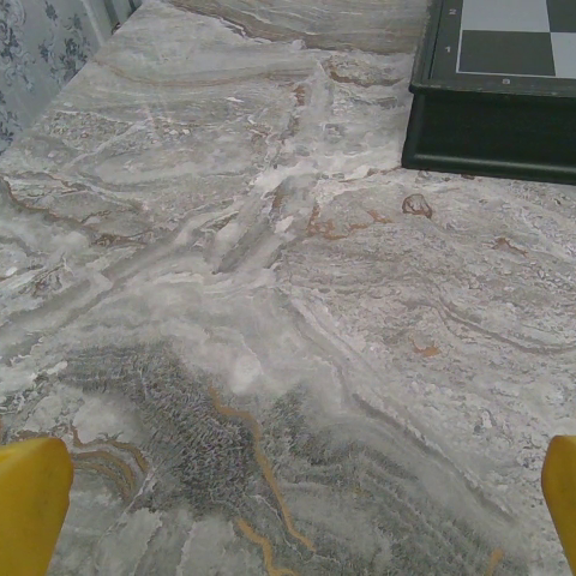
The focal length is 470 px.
Would the chessboard seen at <556, 83> remain out ahead of the end effector after it moves 6 cm forward? Write 1 for yes and 0 for no.

1

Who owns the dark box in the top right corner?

Can't tell from the photo.

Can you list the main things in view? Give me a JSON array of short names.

["chessboard", "marble-patterned surface", "yellow gripper fingers", "floral-patterned backdrop"]

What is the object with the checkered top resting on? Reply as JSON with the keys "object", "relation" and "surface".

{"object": "chessboard", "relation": "on", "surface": "marble-patterned surface"}

